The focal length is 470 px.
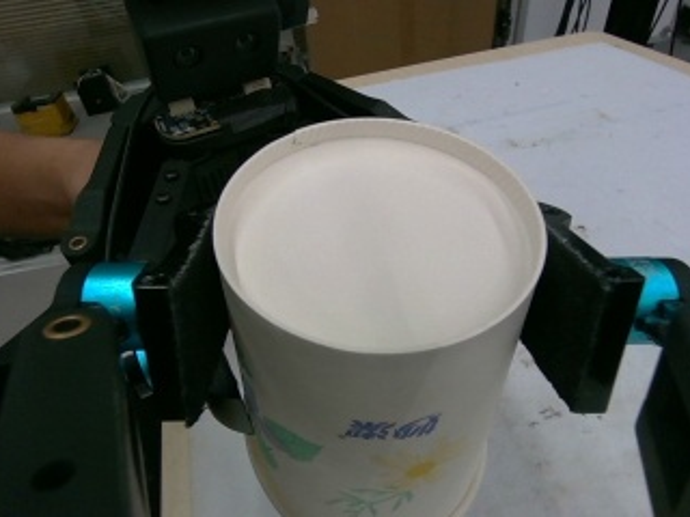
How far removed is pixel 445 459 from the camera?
0.301 feet

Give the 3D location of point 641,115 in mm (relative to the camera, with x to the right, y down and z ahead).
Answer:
(263, -127, 422)

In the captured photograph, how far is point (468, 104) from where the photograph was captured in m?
0.468

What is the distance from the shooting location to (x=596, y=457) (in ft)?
0.649

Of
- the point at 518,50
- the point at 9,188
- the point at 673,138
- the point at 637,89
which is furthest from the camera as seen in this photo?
the point at 518,50

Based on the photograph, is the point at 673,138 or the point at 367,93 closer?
the point at 673,138

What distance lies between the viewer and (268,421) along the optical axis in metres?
0.090

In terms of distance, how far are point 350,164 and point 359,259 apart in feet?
0.077

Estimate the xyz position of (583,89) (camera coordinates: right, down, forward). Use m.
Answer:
(0.238, -0.169, 0.474)

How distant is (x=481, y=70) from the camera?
0.532 m

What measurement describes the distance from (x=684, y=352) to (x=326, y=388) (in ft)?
0.164

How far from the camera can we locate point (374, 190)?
0.297ft

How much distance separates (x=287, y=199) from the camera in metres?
0.088

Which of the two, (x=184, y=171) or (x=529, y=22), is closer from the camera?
(x=184, y=171)

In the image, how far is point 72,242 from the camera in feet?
0.416

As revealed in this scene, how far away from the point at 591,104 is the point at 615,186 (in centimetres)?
14.5

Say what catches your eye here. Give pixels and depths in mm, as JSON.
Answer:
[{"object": "cup", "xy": [374, 248], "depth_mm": 82}]

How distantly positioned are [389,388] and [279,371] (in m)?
0.018
